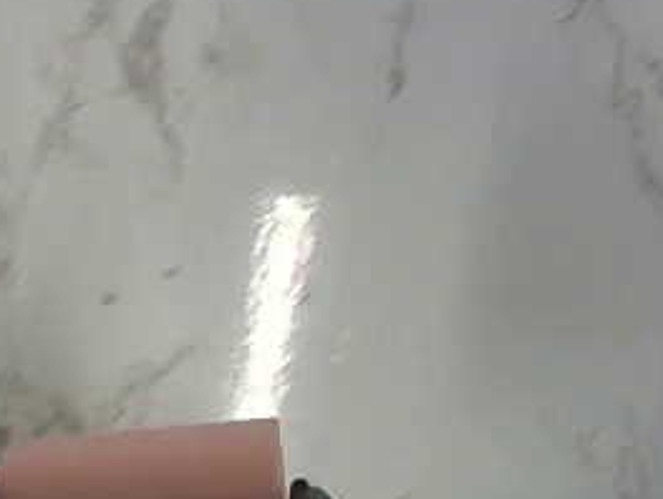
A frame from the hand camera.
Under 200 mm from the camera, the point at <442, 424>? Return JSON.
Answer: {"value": false}
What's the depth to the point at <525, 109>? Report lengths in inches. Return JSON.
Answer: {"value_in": 10.3}
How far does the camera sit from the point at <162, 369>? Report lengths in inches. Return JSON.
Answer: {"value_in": 11.6}
